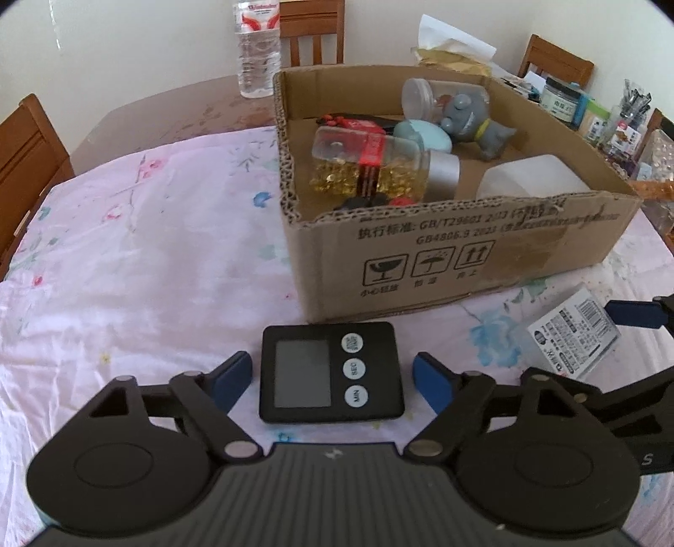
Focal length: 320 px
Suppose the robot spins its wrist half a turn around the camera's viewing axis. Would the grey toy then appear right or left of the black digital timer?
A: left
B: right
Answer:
A
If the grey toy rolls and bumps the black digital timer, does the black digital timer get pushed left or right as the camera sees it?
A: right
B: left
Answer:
B
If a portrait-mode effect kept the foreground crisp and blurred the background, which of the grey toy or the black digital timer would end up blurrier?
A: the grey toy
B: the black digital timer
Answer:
A
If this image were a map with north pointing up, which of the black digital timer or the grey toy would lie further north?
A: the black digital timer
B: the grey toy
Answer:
B
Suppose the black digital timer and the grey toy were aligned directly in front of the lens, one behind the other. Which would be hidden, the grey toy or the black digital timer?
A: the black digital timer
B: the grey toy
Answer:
B
